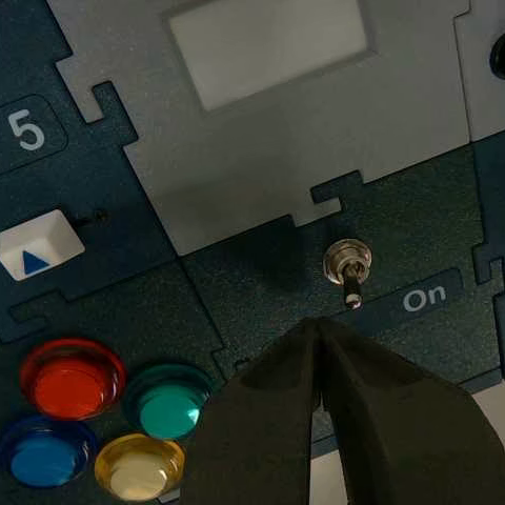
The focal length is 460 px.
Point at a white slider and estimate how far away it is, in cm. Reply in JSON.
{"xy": [39, 245], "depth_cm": 11.7}
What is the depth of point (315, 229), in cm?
14.7
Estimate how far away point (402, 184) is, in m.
0.146
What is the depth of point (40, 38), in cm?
11.1
